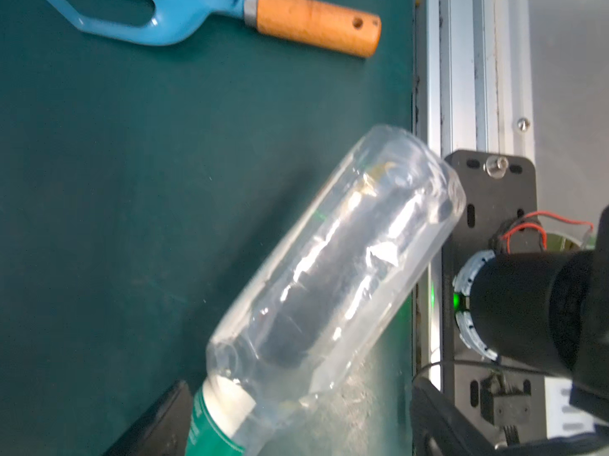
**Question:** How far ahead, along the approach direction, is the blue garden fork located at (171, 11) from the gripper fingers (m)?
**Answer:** about 0.152 meters

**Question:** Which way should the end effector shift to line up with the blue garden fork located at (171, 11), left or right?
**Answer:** left

